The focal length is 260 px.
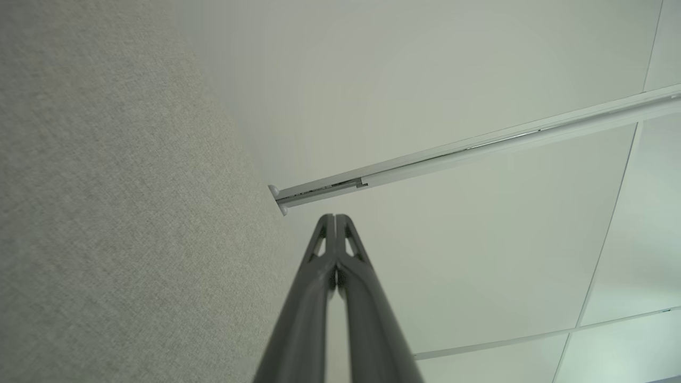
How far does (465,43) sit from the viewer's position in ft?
2.00

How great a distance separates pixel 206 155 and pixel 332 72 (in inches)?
18.90

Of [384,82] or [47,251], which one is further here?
[384,82]

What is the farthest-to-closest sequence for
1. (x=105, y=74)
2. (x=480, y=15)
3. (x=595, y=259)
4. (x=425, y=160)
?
(x=595, y=259) > (x=425, y=160) > (x=480, y=15) > (x=105, y=74)

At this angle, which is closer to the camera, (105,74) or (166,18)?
(105,74)

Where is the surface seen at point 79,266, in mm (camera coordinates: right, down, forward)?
(-137, 34, 131)

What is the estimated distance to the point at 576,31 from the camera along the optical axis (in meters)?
0.58

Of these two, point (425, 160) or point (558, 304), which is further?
point (558, 304)

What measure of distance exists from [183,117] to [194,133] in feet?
0.06

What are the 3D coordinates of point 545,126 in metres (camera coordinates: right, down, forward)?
(0.549, -0.202, 0.676)

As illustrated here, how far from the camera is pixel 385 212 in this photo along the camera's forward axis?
85.0 centimetres

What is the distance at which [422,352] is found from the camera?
1269 mm

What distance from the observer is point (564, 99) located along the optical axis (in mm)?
671

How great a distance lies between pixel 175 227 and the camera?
20.1 centimetres

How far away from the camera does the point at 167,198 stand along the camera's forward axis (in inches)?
7.95

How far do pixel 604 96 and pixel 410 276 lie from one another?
78.2 cm

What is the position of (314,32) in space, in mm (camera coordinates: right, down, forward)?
(-58, -396, 600)

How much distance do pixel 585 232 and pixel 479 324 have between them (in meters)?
0.58

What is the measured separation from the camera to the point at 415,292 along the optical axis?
104.8 cm

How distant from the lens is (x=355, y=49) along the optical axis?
619 mm

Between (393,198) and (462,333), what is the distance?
0.83 metres

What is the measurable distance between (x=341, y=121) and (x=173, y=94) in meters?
0.50

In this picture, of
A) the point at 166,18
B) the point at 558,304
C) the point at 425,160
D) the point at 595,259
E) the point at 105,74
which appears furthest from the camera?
the point at 558,304
